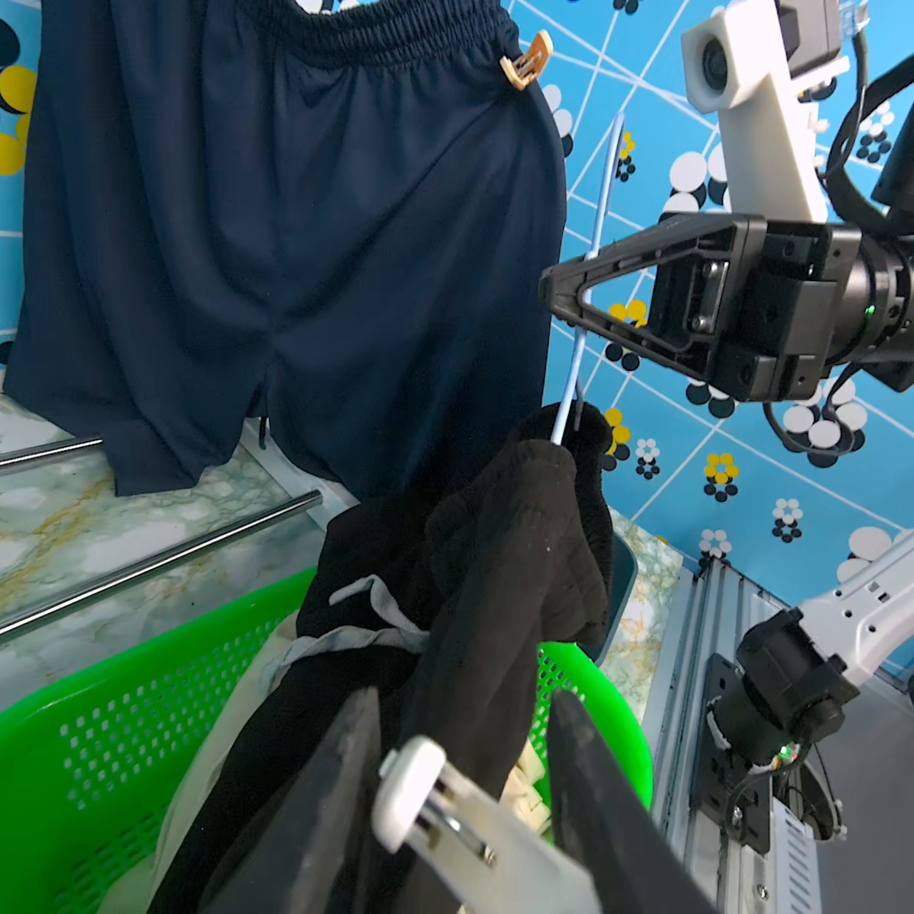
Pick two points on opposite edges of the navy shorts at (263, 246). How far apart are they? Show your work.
Physical size: about 46.4 cm
Endpoints: (23, 242), (558, 251)
Apparent size = sqrt((558 - 23)^2 + (251 - 242)^2) = 535 px
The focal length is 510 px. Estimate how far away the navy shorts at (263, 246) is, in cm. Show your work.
Distance from the camera = focal length * physical size / apparent size = 510 * 46.4 / 535 = 44.2 cm
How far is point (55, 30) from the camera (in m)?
0.369
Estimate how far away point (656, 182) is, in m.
0.716
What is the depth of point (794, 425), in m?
0.717
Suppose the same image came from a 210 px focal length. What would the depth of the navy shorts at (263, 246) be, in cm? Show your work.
Distance from the camera = focal length * physical size / apparent size = 210 * 46.4 / 535 = 18.2 cm
